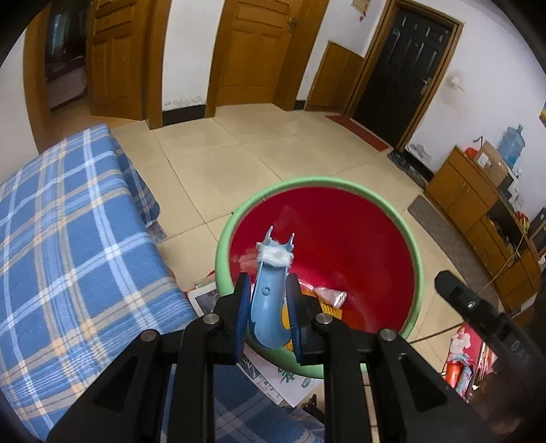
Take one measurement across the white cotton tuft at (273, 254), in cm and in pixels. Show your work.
Real size ≈ 2.1 cm
Edge pixels: (258, 254), (292, 254)
Apparent size = 292 − 258 = 34 px
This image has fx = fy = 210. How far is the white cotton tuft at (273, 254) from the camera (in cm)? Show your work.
Distance = focal length × real size ÷ apparent size = 210 × 2.1 ÷ 34 = 13.0 cm
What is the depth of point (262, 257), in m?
0.12
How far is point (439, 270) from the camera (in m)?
1.01
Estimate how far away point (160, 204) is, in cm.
85.5
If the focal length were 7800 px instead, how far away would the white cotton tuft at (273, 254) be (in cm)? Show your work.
Distance = focal length × real size ÷ apparent size = 7800 × 2.1 ÷ 34 = 481.8 cm
